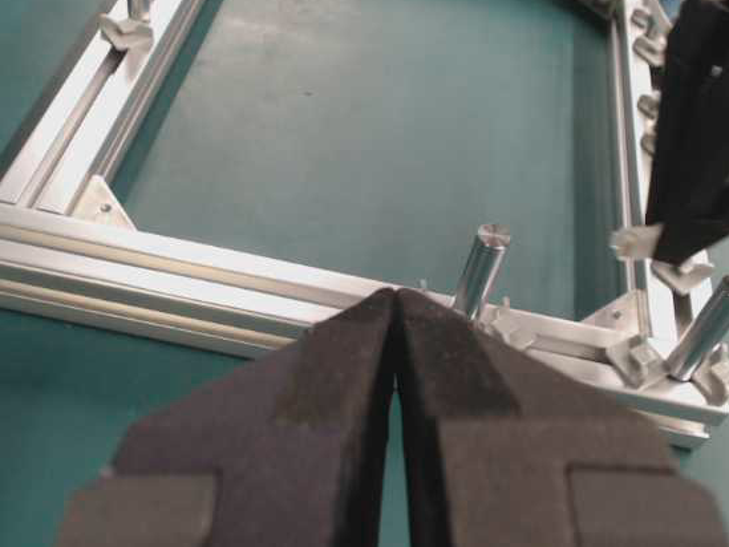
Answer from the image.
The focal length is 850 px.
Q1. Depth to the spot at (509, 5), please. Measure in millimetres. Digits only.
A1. 540

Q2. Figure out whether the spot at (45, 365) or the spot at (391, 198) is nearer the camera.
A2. spot at (45, 365)

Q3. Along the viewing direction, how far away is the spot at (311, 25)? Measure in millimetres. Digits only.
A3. 497

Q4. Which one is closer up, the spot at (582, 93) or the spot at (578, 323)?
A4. spot at (578, 323)

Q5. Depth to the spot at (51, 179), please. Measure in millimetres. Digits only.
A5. 365

